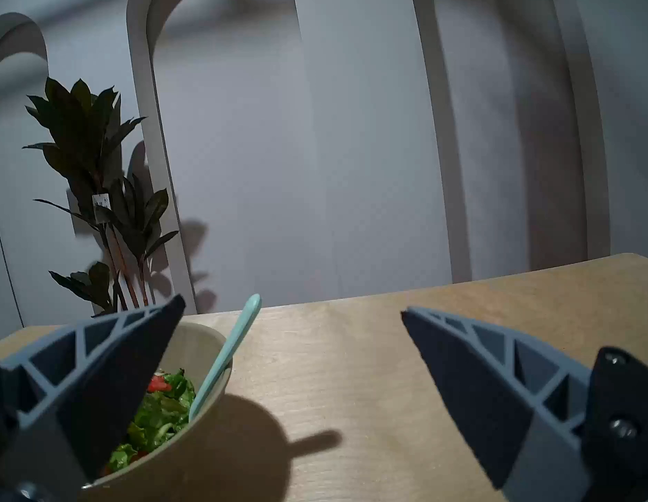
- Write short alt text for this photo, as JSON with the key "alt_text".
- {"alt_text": "Two gripper fingers over a table, with food in a bowl at the left and a pale wall with arches behind"}
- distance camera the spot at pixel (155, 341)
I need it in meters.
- approximately 0.10 m
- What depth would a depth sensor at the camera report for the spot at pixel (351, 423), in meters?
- approximately 0.30 m
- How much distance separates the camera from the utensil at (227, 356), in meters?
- approximately 0.23 m
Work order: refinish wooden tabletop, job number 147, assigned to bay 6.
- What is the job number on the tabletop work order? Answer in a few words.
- Job number 147
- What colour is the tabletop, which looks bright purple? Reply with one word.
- Tan
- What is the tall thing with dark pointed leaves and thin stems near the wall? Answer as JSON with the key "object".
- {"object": "plant"}
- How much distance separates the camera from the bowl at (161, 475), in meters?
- approximately 0.17 m
